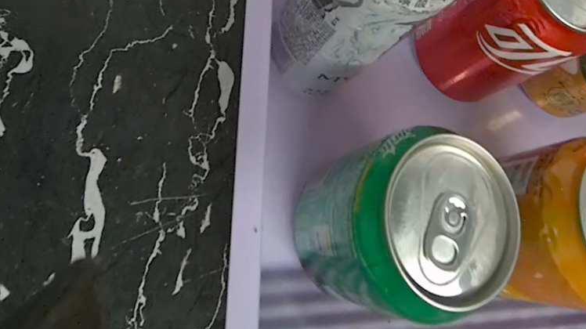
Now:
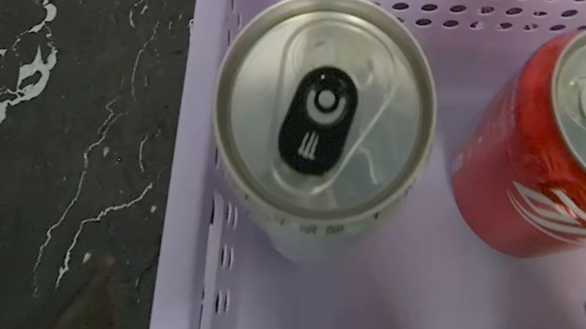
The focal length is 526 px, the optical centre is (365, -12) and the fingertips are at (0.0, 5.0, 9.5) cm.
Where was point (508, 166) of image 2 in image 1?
[481, 15]
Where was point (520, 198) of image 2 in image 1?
[488, 37]
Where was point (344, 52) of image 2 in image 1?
out of view
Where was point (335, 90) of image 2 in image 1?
out of view
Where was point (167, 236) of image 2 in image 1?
[247, 39]
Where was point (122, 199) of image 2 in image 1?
[147, 35]
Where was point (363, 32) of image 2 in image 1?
out of view
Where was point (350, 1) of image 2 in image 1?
out of view
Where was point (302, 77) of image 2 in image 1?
out of view
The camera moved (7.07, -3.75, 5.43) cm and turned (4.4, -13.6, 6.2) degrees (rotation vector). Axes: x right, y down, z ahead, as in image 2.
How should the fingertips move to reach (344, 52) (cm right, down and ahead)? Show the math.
In image 1: out of view, so can't triangulate
Depth ≈ 13.6 cm
Right of the camera ≈ -0.6 cm
Down from the camera ≈ 1.5 cm
From the fingertips = (right, down, depth) − fingertips = (-0.6, 1.5, 13.6) − (0.0, 5.0, 9.5) = (-0.6, -3.5, 4.1) cm
If I closed now, would that point be between the fingertips? no
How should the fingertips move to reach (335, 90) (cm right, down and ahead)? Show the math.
In image 1: out of view, so can't triangulate
Depth ≈ 13.0 cm
Right of the camera = (x − centre x) × depth ÷ focal length = (335 − 365) × 13.0 ÷ 526 = -0.7 cm
Down from the camera = (y − centre y) × depth ÷ focal length = (90 − (-12)) × 13.0 ÷ 526 = 2.5 cm
From the fingertips = (right, down, depth) − fingertips = (-0.7, 2.5, 13.0) − (0.0, 5.0, 9.5) = (-0.7, -2.5, 3.5) cm
If I closed now, would that point be between the fingertips? no
